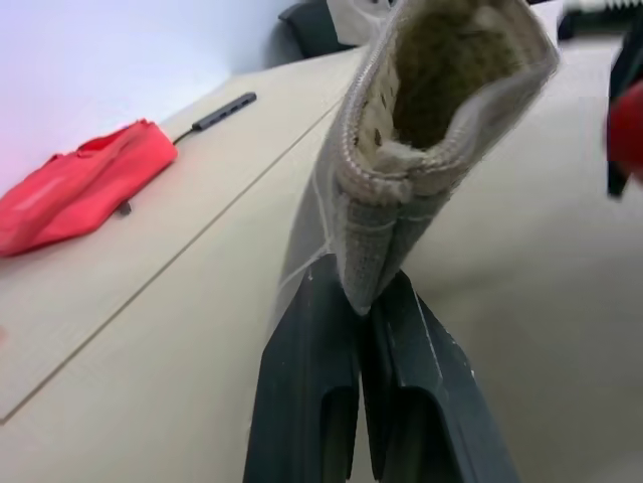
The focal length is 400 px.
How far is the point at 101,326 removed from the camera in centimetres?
24.8

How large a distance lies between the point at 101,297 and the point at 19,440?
0.101m

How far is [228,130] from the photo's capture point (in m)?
0.512

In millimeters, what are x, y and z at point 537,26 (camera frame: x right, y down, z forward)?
(40, -39, 71)

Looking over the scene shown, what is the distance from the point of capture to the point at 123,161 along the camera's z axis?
415mm

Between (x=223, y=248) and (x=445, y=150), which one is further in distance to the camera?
(x=223, y=248)

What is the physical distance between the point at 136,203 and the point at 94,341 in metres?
0.201

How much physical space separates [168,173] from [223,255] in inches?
8.89

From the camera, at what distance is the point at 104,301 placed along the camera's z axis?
0.271 metres

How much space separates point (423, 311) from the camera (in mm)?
68

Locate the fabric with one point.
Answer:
(442,112)

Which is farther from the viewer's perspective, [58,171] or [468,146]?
[58,171]

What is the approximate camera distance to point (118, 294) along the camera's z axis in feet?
0.894

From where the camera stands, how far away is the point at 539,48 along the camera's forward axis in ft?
0.229

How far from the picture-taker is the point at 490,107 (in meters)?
0.065

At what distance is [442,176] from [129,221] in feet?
1.223

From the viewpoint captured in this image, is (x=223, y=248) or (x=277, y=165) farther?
(x=277, y=165)

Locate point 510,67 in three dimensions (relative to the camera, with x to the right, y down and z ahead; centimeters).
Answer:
(3.5, -3.2, 7.1)
